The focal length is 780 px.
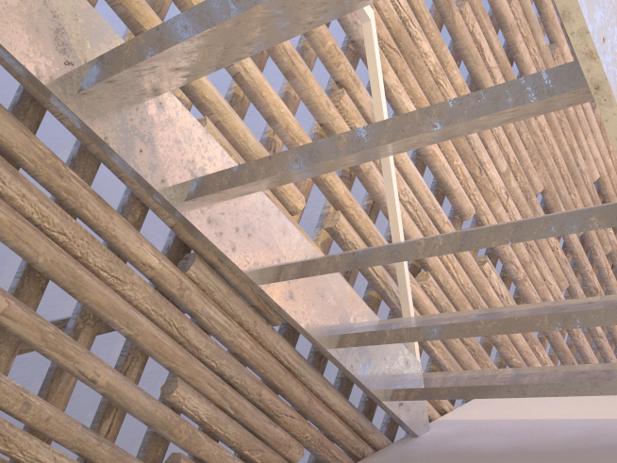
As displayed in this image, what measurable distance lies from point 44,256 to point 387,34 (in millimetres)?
752

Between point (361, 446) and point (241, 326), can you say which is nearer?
point (241, 326)

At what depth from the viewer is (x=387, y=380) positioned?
4.20 feet

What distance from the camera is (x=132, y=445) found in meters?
2.84

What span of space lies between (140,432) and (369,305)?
1716 mm

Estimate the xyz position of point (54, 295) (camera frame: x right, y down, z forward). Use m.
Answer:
(-0.85, 0.21, 2.77)

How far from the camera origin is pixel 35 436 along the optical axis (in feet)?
2.96

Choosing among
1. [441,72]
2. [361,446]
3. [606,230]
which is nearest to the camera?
[361,446]

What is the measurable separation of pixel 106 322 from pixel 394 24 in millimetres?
757

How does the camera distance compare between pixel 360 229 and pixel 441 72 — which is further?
pixel 441 72

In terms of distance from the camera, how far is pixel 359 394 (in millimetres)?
3697

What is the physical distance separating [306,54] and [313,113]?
0.38ft

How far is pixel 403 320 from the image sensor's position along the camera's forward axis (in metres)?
1.20

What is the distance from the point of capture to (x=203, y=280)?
107cm

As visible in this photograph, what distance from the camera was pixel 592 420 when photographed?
4.04 ft

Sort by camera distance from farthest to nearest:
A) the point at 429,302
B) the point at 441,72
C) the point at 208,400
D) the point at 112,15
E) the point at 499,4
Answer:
the point at 112,15, the point at 499,4, the point at 441,72, the point at 429,302, the point at 208,400

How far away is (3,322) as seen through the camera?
2.80 feet

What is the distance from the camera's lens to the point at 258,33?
836 millimetres

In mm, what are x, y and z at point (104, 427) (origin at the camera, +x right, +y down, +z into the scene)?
(-258, 229, 974)

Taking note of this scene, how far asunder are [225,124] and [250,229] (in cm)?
14

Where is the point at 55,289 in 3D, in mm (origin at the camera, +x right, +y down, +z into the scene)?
(-846, 189, 2772)

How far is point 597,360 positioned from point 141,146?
1488 mm

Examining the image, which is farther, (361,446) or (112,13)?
(112,13)
